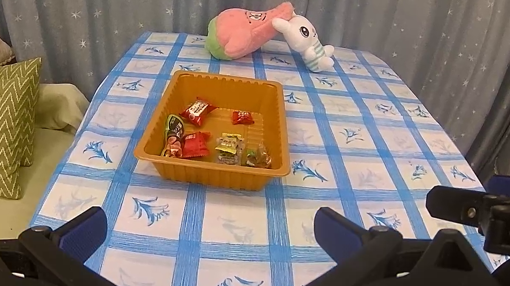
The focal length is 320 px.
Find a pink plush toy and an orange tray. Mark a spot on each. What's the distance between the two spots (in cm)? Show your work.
Pink plush toy: pixel (237, 31), depth ≈ 76.9 cm
Orange tray: pixel (230, 93), depth ≈ 63.5 cm
Gap across the image ≈ 17.7 cm
Depth gap = 76.9 - 63.5 = 13.4 cm
Straight-line distance = √(gap across the image² + depth gap²) = √(17.7² + 13.4²) = 22.2 cm
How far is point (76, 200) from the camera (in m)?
0.43
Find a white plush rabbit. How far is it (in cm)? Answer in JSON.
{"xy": [298, 31], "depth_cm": 74.8}
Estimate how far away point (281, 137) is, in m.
0.48
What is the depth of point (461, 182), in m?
0.48
